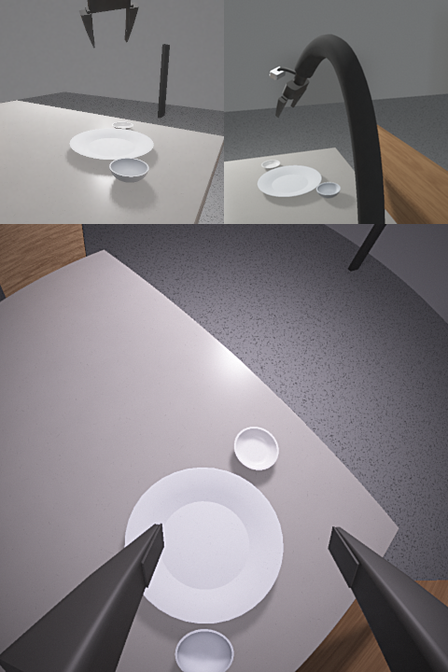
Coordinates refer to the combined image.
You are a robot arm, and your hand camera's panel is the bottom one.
[INFO] farther one between the plate at 209,544 and the surface at 50,303: the surface at 50,303
[INFO] nearer the camera, the bowl at 204,651 or the surface at 367,421: the bowl at 204,651
[INFO] depth at the surface at 340,348: 1796 mm
[INFO] the surface at 394,373 z-depth: 1841 mm
[INFO] further back: the surface at 264,520 or the surface at 321,418: the surface at 321,418
[INFO] measured depth of the surface at 80,477: 412 mm
